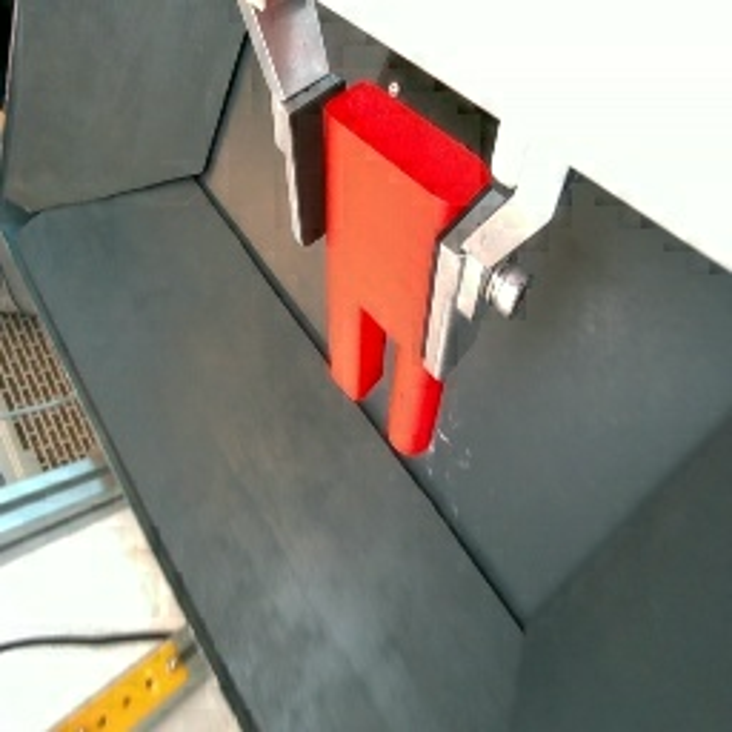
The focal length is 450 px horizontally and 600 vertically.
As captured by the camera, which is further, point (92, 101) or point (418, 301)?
point (92, 101)

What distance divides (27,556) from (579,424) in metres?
0.51

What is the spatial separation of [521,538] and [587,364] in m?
0.12

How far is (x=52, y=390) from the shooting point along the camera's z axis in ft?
3.58

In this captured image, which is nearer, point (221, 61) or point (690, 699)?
point (690, 699)

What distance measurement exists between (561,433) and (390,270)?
26.0 centimetres

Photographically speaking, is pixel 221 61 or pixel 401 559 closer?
pixel 401 559

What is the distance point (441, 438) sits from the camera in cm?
39.9

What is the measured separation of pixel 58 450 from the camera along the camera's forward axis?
3.254 ft

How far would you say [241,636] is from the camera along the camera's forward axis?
0.37 metres

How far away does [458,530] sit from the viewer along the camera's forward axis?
15.73 inches

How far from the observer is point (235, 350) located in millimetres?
461

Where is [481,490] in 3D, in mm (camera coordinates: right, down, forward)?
(107, 80, 383)

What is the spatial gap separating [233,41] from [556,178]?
18.89 inches

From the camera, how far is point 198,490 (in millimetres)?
416

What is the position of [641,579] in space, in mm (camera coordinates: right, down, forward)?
(188, 106, 292)

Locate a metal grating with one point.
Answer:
[30,387]

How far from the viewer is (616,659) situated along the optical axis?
0.950 ft
